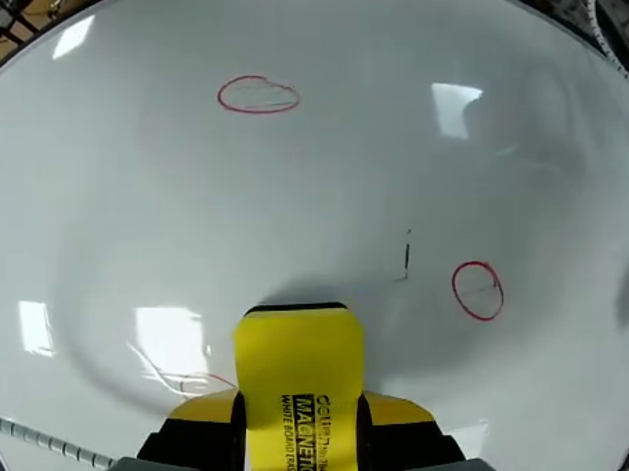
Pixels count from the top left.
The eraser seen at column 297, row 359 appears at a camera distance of 9.3 cm.
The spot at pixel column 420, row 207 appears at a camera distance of 13.7 cm.
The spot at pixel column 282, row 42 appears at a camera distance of 14.3 cm.
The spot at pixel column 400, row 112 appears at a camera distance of 14.1 cm.
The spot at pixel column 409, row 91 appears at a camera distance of 14.3 cm.
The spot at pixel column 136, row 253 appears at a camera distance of 13.1 cm.
